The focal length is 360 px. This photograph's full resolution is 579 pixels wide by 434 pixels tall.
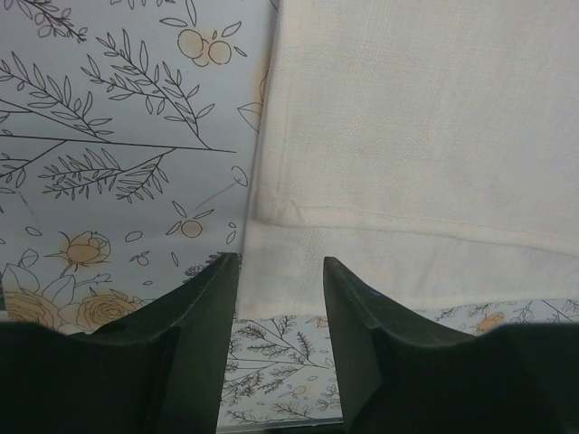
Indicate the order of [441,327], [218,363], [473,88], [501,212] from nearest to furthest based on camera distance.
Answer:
[441,327], [218,363], [473,88], [501,212]

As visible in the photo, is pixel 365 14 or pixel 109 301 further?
pixel 109 301

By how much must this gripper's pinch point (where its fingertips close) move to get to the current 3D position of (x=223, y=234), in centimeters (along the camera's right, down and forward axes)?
(-2.7, -1.1, 1.9)

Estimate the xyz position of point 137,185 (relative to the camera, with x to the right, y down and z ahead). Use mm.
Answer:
(-61, -14, 148)

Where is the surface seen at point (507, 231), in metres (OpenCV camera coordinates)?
(0.133, 0.007, 0.208)

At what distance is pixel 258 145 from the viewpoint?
150 mm

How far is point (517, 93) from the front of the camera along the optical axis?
16.3 centimetres

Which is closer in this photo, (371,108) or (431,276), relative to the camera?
(371,108)

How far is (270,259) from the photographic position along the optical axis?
0.180m

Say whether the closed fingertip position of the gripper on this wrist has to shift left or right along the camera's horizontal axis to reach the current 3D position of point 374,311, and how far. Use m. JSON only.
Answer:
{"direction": "right", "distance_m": 0.024}

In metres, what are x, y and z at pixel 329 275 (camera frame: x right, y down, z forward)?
(0.017, 0.019, 0.125)

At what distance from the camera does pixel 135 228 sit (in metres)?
0.157

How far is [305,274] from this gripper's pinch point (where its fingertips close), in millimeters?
45

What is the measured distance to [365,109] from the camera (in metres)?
0.152

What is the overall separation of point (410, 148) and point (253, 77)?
0.080 meters

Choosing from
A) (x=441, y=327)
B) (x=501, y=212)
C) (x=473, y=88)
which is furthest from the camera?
(x=501, y=212)

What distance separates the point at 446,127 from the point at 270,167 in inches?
3.32

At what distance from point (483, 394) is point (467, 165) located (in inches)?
6.46

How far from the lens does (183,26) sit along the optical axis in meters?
0.122

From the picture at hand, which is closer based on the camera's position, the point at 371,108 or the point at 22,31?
the point at 22,31

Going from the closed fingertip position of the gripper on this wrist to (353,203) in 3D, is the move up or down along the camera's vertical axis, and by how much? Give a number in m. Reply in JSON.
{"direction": "up", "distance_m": 0.026}

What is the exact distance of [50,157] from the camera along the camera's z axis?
13.5cm

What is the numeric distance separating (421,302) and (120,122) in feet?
0.640

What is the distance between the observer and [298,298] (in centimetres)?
19.9

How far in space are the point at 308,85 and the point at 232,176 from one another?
0.049m

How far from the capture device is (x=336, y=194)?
0.557 ft

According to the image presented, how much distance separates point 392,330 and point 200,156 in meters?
0.106
